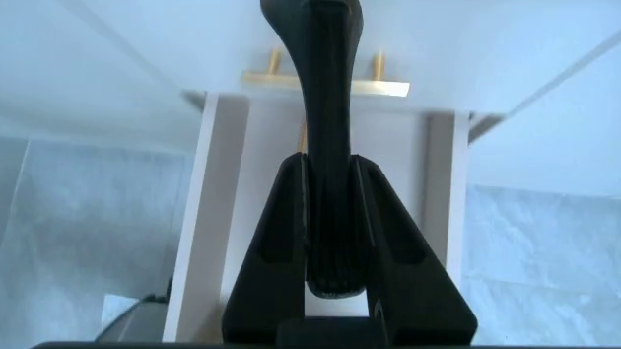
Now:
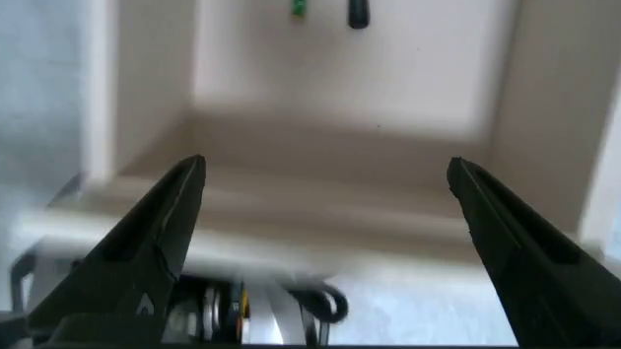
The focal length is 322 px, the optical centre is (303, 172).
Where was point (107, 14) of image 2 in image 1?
[188, 275]
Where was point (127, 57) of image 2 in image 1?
[193, 292]
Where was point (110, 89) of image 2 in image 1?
[182, 314]
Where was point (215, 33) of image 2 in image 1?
[243, 254]
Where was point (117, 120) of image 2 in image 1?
[182, 330]
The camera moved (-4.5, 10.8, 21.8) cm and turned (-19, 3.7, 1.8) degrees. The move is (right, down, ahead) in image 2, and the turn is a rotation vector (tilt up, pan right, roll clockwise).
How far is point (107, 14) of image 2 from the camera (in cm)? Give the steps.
Same point in image 1: (188, 275)
Lens distortion: small
Corrected for the turn = (188, 275) rotated by (19, -3.7, -1.8) degrees = (172, 170)
Parallax in y = 170 - 14 = 156 px
Pixels from centre = 170 - 172 = -2 px
Depth = (focal length * move down - pixels from centre * move ahead) / parallax = (322 * 10.8 - (-2) * 21.8) / 156 = (3477.6 - (-43.6)) / 156 = 3521.2 / 156 = 22.6 cm
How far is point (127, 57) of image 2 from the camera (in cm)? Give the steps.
Same point in image 1: (193, 292)
Lens distortion: small
Corrected for the turn = (193, 292) rotated by (19, -3.7, -1.8) degrees = (179, 185)
Parallax in y = 185 - 57 = 128 px
Pixels from centre = 185 - 172 = 13 px
Depth = (focal length * move down - pixels from centre * move ahead) / parallax = (322 * 10.8 - 13 * 21.8) / 128 = (3477.6 - 283.4) / 128 = 3194.2 / 128 = 25.0 cm
